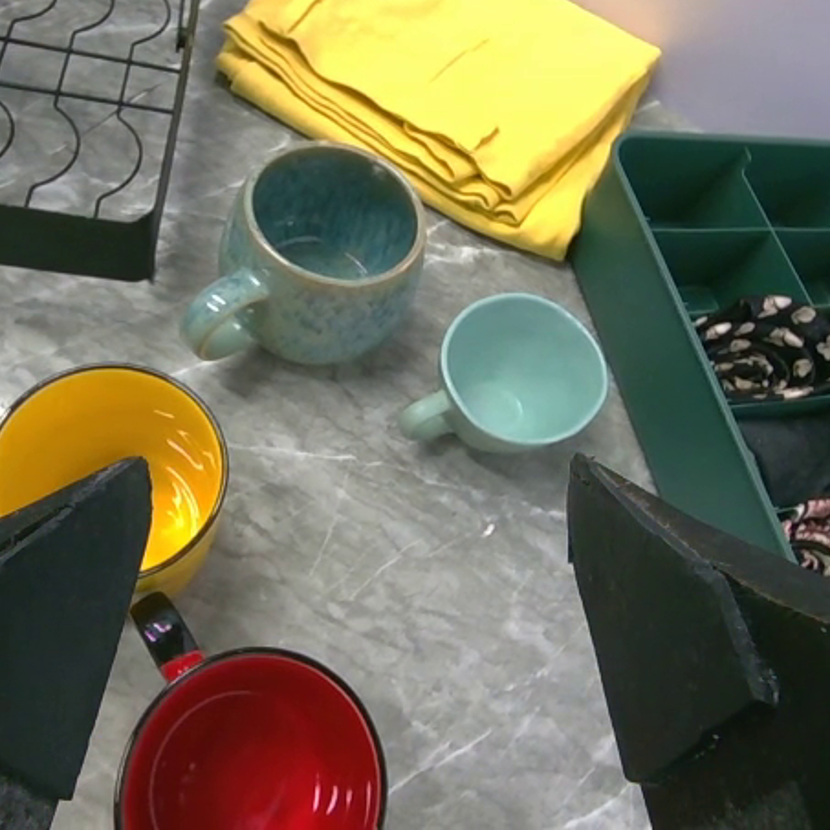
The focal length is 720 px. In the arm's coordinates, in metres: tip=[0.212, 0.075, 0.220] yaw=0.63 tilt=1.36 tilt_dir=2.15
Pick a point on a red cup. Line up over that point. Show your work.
Red cup: at (253, 739)
Where the gripper would land: (265, 636)
Gap right in the picture: about -0.003 m
Gap up in the picture: about -0.045 m
Picture right, in the arm's axes = (cos(yaw), sin(yaw)) = (cos(0.63), sin(0.63)) = (0.808, 0.589)
Picture up, in the arm's axes = (-sin(yaw), cos(yaw)) = (-0.589, 0.808)
Move = gap right * picture right + gap up * picture up = -0.003 * (0.808, 0.589) + (-0.045) * (-0.589, 0.808) = (0.024, -0.038) m
Target = tip + move = (0.212, 0.075) + (0.024, -0.038) = (0.236, 0.037) m
Distance to move = sqrt(0.024^2 + (-0.038)^2) = 0.045 m
Lined up before the move (within 0.02 m)? 0.045 >= 0.02, so no
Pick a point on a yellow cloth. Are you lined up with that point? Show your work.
Yellow cloth: at (429, 59)
Where the gripper would land: (265, 636)
Gap right in the picture: about 0.082 m
Gap up in the picture: about 0.386 m
Picture right, in the arm's axes = (cos(yaw), sin(yaw)) = (cos(0.63), sin(0.63)) = (0.808, 0.589)
Picture up, in the arm's axes = (-sin(yaw), cos(yaw)) = (-0.589, 0.808)
Move = gap right * picture right + gap up * picture up = 0.082 * (0.808, 0.589) + 0.386 * (-0.589, 0.808) = (-0.161, 0.360) m
Target = tip + move = (0.212, 0.075) + (-0.161, 0.360) = (0.051, 0.435) m
Distance to move = sqrt((-0.161)^2 + 0.360^2) = 0.394 m
Lined up (within 0.02 m)? 0.394 >= 0.02, so no
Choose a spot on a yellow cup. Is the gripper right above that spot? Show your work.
Yellow cup: at (92, 416)
Where the gripper would land: (265, 636)
Gap right in the picture: about -0.083 m
Gap up in the picture: about 0.074 m
Picture right, in the arm's axes = (cos(yaw), sin(yaw)) = (cos(0.63), sin(0.63)) = (0.808, 0.589)
Picture up, in the arm's axes = (-sin(yaw), cos(yaw)) = (-0.589, 0.808)
Move = gap right * picture right + gap up * picture up = -0.083 * (0.808, 0.589) + 0.074 * (-0.589, 0.808) = (-0.111, 0.011) m
Target = tip + move = (0.212, 0.075) + (-0.111, 0.011) = (0.101, 0.086) m
Distance to move = sqrt((-0.111)^2 + 0.011^2) = 0.112 m
Lined up (within 0.02 m)? 0.112 >= 0.02, so no
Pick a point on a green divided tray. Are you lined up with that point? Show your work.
Green divided tray: at (719, 207)
Where the gripper would land: (265, 636)
Gap right in the picture: about 0.288 m
Gap up in the picture: about 0.290 m
Picture right, in the arm's axes = (cos(yaw), sin(yaw)) = (cos(0.63), sin(0.63)) = (0.808, 0.589)
Picture up, in the arm's axes = (-sin(yaw), cos(yaw)) = (-0.589, 0.808)
Move = gap right * picture right + gap up * picture up = 0.288 * (0.808, 0.589) + 0.290 * (-0.589, 0.808) = (0.062, 0.404) m
Target = tip + move = (0.212, 0.075) + (0.062, 0.404) = (0.274, 0.479) m
Distance to move = sqrt(0.062^2 + 0.404^2) = 0.409 m
Lined up (within 0.02 m)? 0.409 >= 0.02, so no
